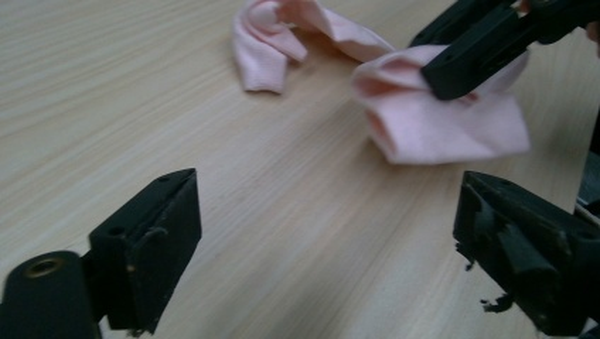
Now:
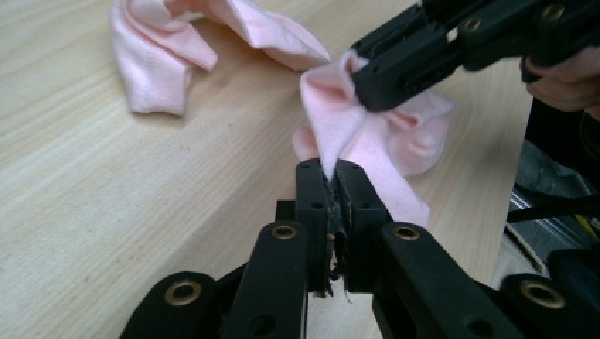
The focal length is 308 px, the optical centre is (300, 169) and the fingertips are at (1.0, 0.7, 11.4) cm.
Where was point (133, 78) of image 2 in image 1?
[247, 65]
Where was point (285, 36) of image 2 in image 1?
[361, 33]
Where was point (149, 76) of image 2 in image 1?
[258, 64]
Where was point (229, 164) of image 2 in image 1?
[318, 129]
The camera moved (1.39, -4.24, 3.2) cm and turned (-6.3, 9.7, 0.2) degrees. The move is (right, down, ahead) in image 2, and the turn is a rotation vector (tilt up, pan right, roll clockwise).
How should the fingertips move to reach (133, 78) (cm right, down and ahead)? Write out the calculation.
Same point in image 1: (247, 65)
Lens distortion: small
Without the rotation = (247, 65) rotated by (6.3, -9.7, -0.2) degrees = (187, 20)
Parallax in y = 20 - 78 = -58 px
Pixels from centre = 20 - 169 = -149 px
Depth = (focal length * move down - pixels from centre * move ahead) / parallax = (308 * (-4.24) - (-149) * 3.2) / (-58) = (-1305.92 - (-476.8)) / (-58) = -829.12 / (-58) = 14.3 cm
Right of the camera = (x - centre x) * depth / focal length = (133 - 300) * 14.3 / 308 = -7.8 cm
Down from the camera = (y - centre y) * depth / focal length = (78 - 169) * 14.3 / 308 = -4.2 cm
From the fingertips = (right, down, depth) - fingertips = (-7.8, -4.2, 14.3) - (1.0, 0.7, 11.4) = (-8.8, -4.9, 2.9) cm
Would the fingertips close on that exact spot? no
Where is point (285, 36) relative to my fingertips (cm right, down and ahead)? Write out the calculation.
Same point in image 1: (361, 33)
Lens distortion: small
Without the rotation = (361, 33) rotated by (6.3, -9.7, -0.2) degrees = (309, -7)
Parallax in y = -7 - 36 = -43 px
Pixels from centre = -7 - 169 = -176 px
Depth = (focal length * move down - pixels from centre * move ahead) / parallax = (308 * (-4.24) - (-176) * 3.2) / (-43) = (-1305.92 - (-563.2)) / (-43) = -742.72 / (-43) = 17.3 cm
Right of the camera = (x - centre x) * depth / focal length = (285 - 300) * 17.3 / 308 = -0.8 cm
Down from the camera = (y - centre y) * depth / focal length = (36 - 169) * 17.3 / 308 = -7.5 cm
From the fingertips = (right, down, depth) - fingertips = (-0.8, -7.5, 17.3) - (1.0, 0.7, 11.4) = (-1.8, -8.2, 5.9) cm
Would the fingertips close on that exact spot? no
